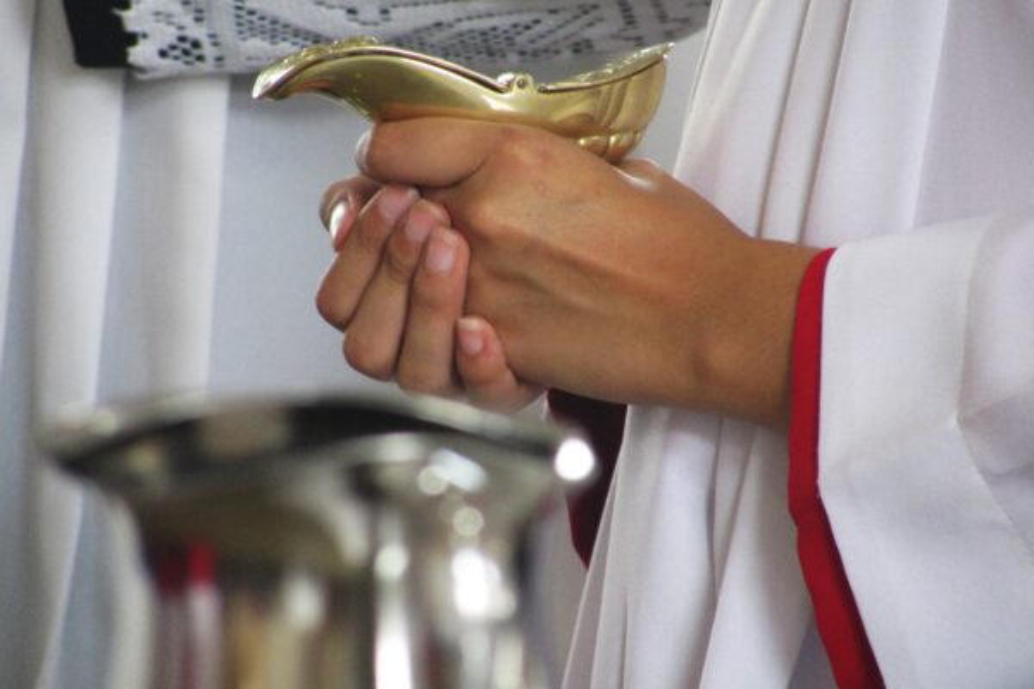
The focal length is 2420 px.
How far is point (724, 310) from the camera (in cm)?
79.3
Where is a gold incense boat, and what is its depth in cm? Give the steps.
Location: (476, 93)
Endpoints: (262, 73), (655, 107)
Size in the image = sqrt((655 - 262)**2 + (107 - 73)**2) = 394 px
Real size ~ 13.5 cm
Distance from the camera = focal length * real size / size in the image = 2420 * 13.5 / 394 = 82.9 cm
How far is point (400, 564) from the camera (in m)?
0.507
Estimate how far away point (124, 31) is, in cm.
111.6
